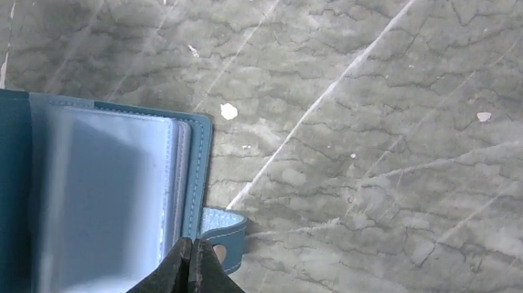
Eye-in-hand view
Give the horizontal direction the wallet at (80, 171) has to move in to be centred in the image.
right
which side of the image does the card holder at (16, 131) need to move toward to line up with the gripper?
right
